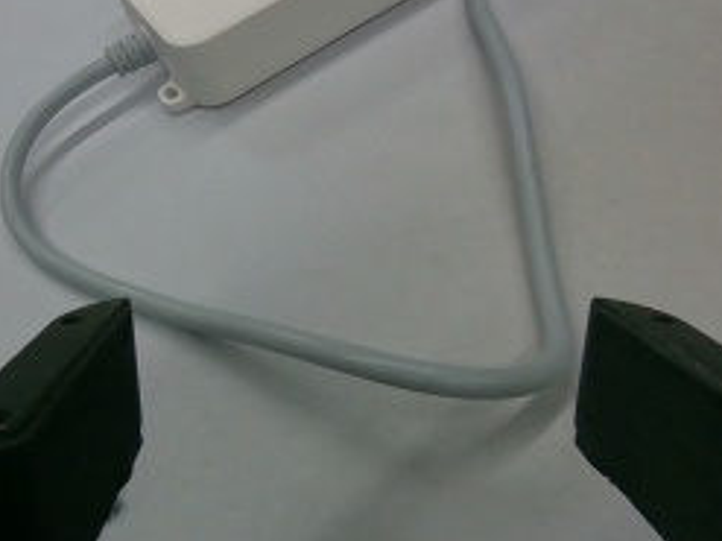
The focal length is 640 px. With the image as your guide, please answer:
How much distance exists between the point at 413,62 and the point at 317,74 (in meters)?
0.036

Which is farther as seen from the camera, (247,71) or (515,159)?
(247,71)

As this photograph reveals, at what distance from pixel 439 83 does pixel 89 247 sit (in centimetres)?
13.3

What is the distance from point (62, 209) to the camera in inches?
8.58

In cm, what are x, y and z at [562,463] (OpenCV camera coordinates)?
(4.7, 4.5, 15.0)

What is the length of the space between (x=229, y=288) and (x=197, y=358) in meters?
0.024

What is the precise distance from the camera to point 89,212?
0.216 meters

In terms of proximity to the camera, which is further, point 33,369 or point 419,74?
point 419,74

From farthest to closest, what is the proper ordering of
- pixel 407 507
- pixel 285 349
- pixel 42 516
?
pixel 285 349 → pixel 407 507 → pixel 42 516

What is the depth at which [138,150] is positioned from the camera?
229 mm

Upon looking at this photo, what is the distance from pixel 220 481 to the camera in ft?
0.519

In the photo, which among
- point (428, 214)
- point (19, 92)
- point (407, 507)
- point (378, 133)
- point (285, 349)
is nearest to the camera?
point (407, 507)

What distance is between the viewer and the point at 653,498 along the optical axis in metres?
0.085

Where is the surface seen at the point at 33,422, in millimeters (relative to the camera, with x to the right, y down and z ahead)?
(-36, 17, 66)

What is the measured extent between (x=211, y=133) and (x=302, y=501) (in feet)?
0.448

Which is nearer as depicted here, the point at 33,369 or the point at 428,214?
the point at 33,369

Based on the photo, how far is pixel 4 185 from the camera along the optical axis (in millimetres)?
216

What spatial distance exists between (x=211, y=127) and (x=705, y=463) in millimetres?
196

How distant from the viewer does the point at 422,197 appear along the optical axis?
0.656 ft

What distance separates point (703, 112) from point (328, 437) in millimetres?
150

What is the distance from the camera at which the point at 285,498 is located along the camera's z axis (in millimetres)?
154

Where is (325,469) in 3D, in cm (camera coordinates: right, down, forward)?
(-0.9, 5.0, 15.6)

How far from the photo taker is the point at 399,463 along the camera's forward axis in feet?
0.509
